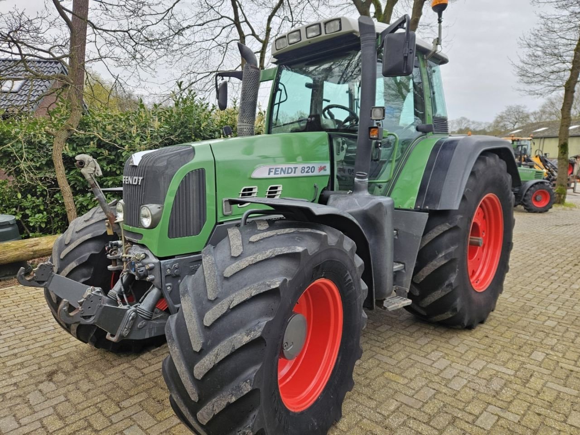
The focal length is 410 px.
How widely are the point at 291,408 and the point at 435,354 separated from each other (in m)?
1.55

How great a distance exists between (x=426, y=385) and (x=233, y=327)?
1.65 meters

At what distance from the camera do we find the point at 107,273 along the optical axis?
2.90 m

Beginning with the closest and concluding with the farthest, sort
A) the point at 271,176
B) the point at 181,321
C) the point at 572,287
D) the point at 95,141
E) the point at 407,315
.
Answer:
1. the point at 181,321
2. the point at 271,176
3. the point at 407,315
4. the point at 572,287
5. the point at 95,141

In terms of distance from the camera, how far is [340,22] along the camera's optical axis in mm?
2869

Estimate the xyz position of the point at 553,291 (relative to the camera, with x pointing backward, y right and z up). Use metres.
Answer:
(-4.67, 2.98, -0.84)

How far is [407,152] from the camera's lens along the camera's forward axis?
3.37 metres

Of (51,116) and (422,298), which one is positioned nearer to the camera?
(422,298)

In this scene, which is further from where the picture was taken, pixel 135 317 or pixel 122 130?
pixel 122 130

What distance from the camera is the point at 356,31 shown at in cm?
288

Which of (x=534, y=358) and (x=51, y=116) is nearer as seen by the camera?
(x=534, y=358)

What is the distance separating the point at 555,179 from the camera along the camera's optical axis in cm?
1638

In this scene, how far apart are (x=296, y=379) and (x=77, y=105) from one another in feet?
17.4

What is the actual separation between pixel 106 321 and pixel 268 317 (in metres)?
0.91

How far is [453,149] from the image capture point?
10.8 ft

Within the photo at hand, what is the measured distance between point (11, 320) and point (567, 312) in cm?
538

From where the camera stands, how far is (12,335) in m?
3.65

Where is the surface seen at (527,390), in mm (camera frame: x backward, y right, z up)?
(-2678, 1541, -1123)

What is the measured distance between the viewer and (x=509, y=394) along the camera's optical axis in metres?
2.63

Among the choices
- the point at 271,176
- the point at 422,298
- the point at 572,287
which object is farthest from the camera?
the point at 572,287

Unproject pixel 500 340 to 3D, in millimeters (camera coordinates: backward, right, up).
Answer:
(-3406, 1740, -1017)

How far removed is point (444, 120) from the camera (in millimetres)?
3902

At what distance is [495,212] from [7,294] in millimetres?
5357
